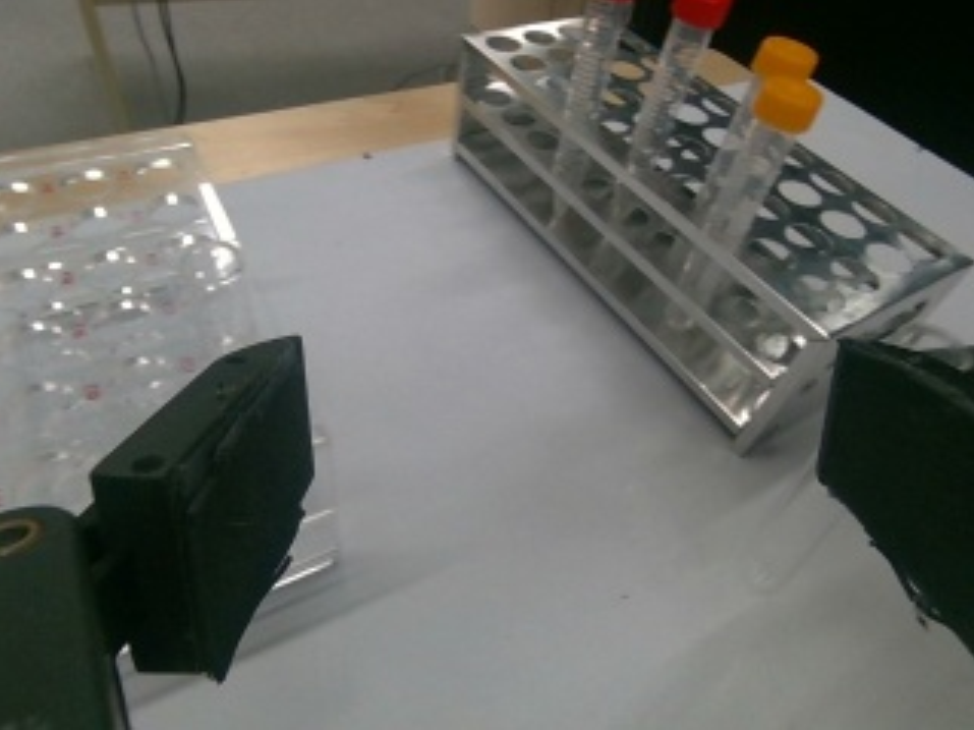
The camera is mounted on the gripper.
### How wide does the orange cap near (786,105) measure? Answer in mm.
I'd say 20mm.

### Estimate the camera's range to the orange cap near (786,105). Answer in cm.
About 22.2cm.

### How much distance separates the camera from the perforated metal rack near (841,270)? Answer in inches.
The depth is 9.9in.

